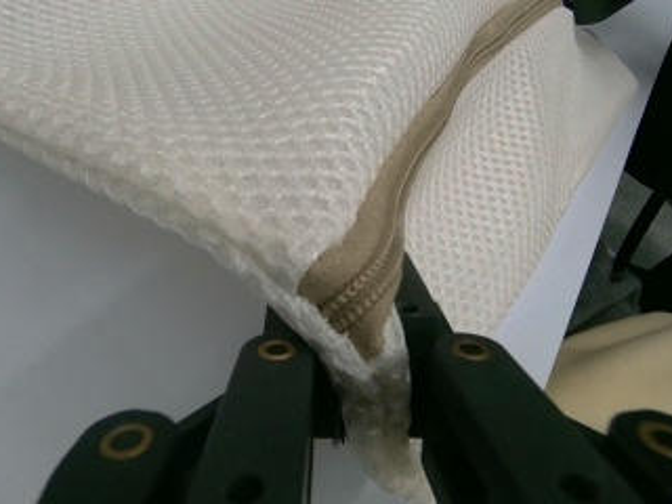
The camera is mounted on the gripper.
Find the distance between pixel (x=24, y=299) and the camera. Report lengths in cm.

It's about 11.6 cm away.

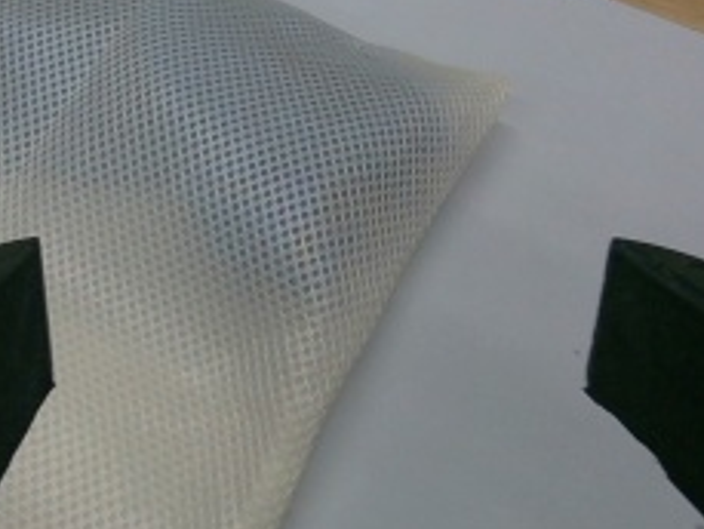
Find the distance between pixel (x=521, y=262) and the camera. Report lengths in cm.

It's about 26.7 cm away.

